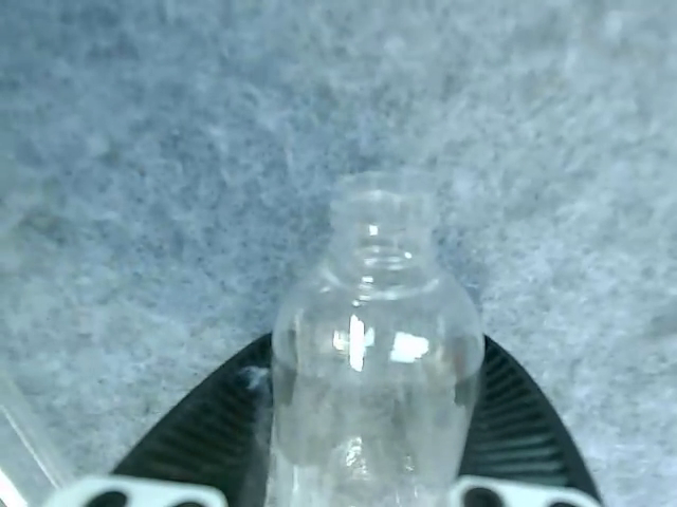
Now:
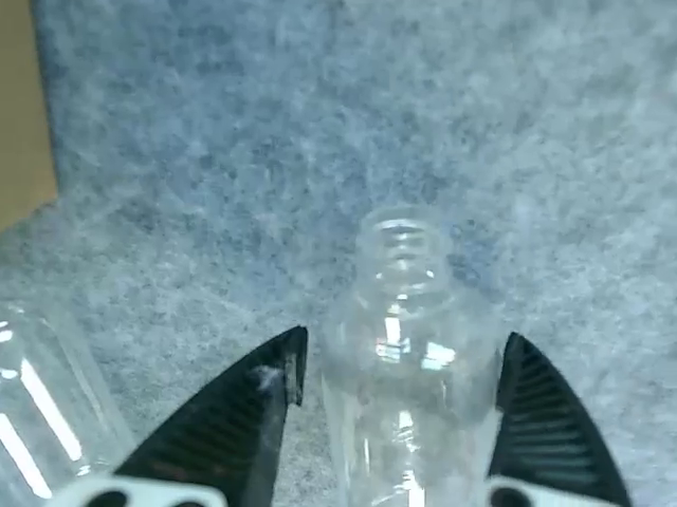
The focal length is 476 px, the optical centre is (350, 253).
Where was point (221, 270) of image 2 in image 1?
[145, 281]
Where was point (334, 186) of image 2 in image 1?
[254, 176]
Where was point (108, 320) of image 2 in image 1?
[33, 347]
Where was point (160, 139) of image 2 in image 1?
[58, 140]
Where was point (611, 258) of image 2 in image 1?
[567, 231]
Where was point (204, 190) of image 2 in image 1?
[114, 192]
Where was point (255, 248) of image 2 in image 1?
[178, 253]
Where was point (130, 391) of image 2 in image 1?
[67, 423]
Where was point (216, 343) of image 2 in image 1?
[151, 363]
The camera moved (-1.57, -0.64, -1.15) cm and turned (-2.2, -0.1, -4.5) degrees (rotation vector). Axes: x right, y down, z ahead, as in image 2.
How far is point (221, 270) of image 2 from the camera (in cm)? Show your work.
Same point in image 1: (145, 281)
Lens distortion: small
Without the rotation = (145, 281) rotated by (2.2, 0.1, 4.5) degrees = (145, 247)
Disparity in x = 145 - 221 = -76 px
Pixels from centre = 145 - 350 = -205 px
Depth = (focal length · move right - pixels from centre · move ahead) / disparity = (476 · (-1.57) - (-205) · (-1.15)) / (-76) = (-747.32 - 235.75) / (-76) = -983.07 / (-76) = 12.9 cm
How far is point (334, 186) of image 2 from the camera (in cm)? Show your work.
Same point in image 1: (254, 176)
Lens distortion: small
Without the rotation = (254, 176) rotated by (2.2, 0.1, 4.5) degrees = (261, 150)
Disparity in x = 261 - 334 = -73 px
Pixels from centre = 261 - 350 = -89 px
Depth = (focal length · move right - pixels from centre · move ahead) / disparity = (476 · (-1.57) - (-89) · (-1.15)) / (-73) = (-747.32 - 102.35) / (-73) = -849.67 / (-73) = 11.6 cm
